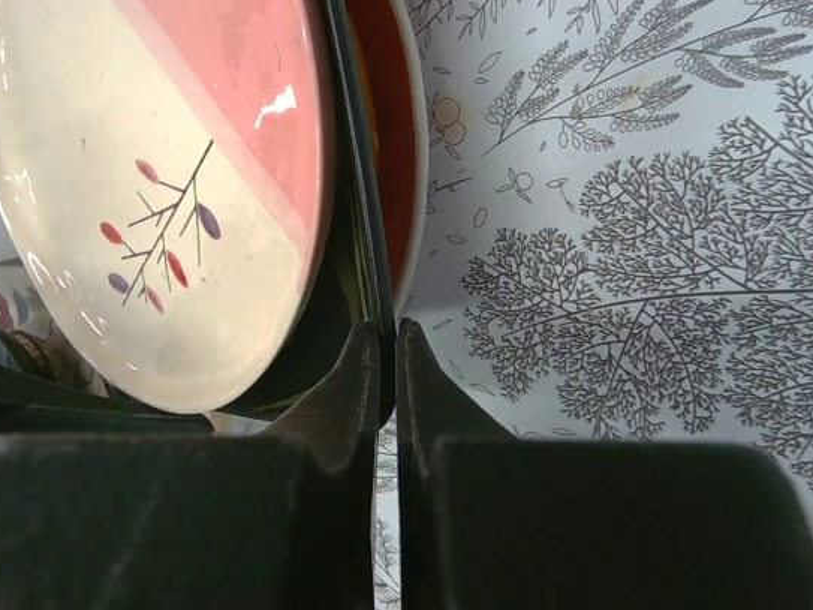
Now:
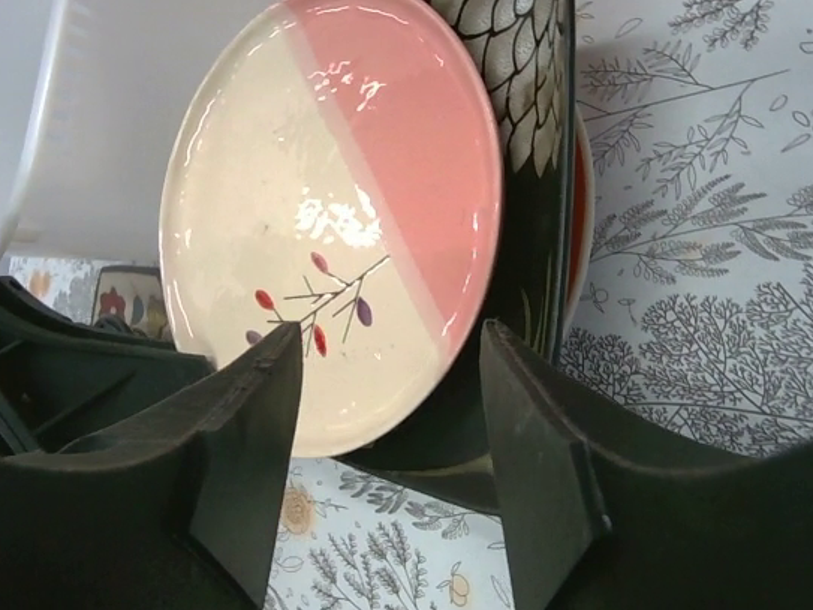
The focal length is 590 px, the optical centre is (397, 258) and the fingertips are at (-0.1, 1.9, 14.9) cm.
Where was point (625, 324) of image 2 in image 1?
[560, 212]
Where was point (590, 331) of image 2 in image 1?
[519, 230]
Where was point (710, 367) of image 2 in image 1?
[674, 246]
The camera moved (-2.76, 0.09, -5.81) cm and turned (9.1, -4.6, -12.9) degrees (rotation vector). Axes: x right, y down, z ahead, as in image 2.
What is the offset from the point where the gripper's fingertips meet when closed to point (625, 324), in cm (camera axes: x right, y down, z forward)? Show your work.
In image 1: (560, 212)
Lens distortion: small
Without the rotation = (560, 212) rotated by (-9.1, 4.6, 12.9) degrees = (609, 349)
Disparity in y = 349 - 324 = 25 px
Pixels from centre = 349 - 258 = 91 px
Depth = (focal length × move down - pixels from centre × move ahead) / disparity = (590 × 0.09 - 91 × (-5.81)) / 25 = (53.1 - (-528.71)) / 25 = 581.81 / 25 = 23.3 cm
Right of the camera = (x - centre x) × depth / focal length = (625 - 397) × 23.3 / 590 = 9.0 cm
Down from the camera = (y - centre y) × depth / focal length = (324 - 258) × 23.3 / 590 = 2.6 cm
Offset = (right, down, depth) - fingertips = (9.0, 2.6, 23.3) - (-0.1, 1.9, 14.9) = (9.1, 0.7, 8.4) cm
Between the fingers? no
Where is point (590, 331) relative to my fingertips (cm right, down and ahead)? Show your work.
In image 1: (519, 230)
Lens distortion: small
Without the rotation = (519, 230) rotated by (-9.1, 4.6, 12.9) degrees = (563, 358)
Disparity in x = 563 - 590 = -27 px
Pixels from centre = 563 - 397 = 166 px
Depth = (focal length × move right - pixels from centre × move ahead) / disparity = (590 × (-2.76) - 166 × (-5.81)) / (-27) = (-1628.4 - (-964.46)) / (-27) = -663.94 / (-27) = 24.6 cm
Right of the camera = (x - centre x) × depth / focal length = (590 - 397) × 24.6 / 590 = 8.0 cm
Down from the camera = (y - centre y) × depth / focal length = (331 - 258) × 24.6 / 590 = 3.0 cm
Offset = (right, down, depth) - fingertips = (8.0, 3.0, 24.6) - (-0.1, 1.9, 14.9) = (8.1, 1.1, 9.7) cm
Between the fingers? no
